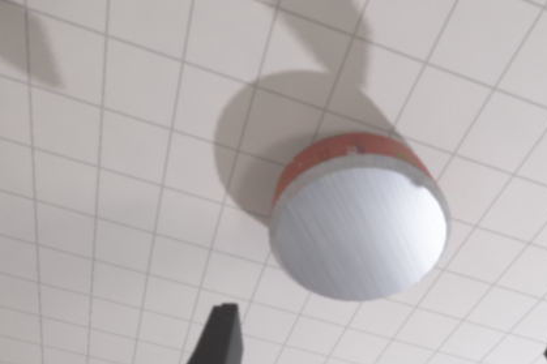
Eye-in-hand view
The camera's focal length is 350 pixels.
Quick sanity check: is the can closer than 29 millimeters to the end effector tips? True or false?
Answer:
false
What is the remaining forward travel for the fingers to reach point (103, 41)? (Unit: millimeters) A rough figure will do.
Answer:
~85 millimeters
pointing at point (103, 41): required horizontal and vertical move
(Unit: millimeters) A rough figure will do.
Answer:
left by 122 millimeters, then up by 82 millimeters
State the lateral offset of point (490, 268) with respect to the gripper tips. (Unit: millimeters) A rough figure will do.
Answer:
right by 82 millimeters
Forward gap along the tool axis between gripper tips and point (490, 268)? (Unit: millimeters) A rough figure will do.
Answer:
~81 millimeters
